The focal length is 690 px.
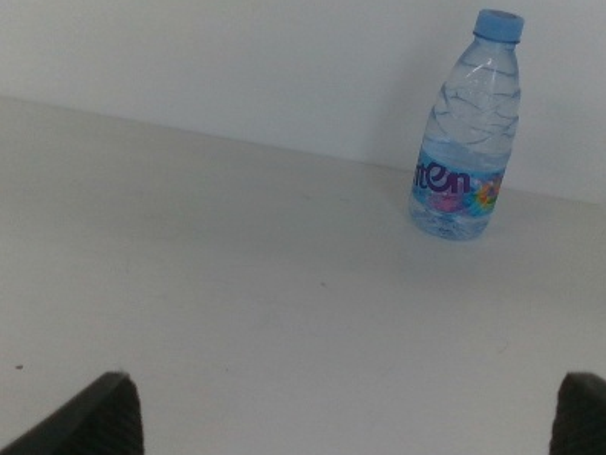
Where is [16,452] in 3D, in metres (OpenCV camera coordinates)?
(-0.036, 0.028, 0.088)

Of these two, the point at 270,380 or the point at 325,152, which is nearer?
the point at 270,380

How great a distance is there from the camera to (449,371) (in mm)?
397

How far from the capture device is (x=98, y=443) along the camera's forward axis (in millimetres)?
97

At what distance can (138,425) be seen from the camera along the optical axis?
0.117 metres

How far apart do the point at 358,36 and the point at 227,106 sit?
138mm

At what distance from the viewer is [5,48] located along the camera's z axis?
25.61 inches

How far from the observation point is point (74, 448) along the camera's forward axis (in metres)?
0.090

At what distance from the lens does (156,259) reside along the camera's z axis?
1.513ft

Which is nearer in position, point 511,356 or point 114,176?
point 511,356

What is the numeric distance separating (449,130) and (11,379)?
330 millimetres

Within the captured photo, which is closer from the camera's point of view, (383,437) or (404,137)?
(383,437)

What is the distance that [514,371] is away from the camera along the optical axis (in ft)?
1.327

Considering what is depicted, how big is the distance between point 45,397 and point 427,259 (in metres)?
0.283

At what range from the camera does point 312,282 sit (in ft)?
1.516

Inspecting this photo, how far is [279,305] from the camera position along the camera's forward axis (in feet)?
1.423

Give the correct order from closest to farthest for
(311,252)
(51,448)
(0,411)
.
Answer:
(51,448)
(0,411)
(311,252)

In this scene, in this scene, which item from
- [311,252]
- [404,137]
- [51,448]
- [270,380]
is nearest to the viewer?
[51,448]

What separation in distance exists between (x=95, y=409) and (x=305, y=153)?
56.8 centimetres

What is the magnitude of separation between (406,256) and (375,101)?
0.584 feet

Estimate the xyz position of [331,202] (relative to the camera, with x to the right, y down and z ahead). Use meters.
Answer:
(0.024, -0.020, 0.575)

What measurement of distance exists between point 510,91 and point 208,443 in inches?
12.57

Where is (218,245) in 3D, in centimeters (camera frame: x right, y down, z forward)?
(-6.0, 1.3, 48.8)
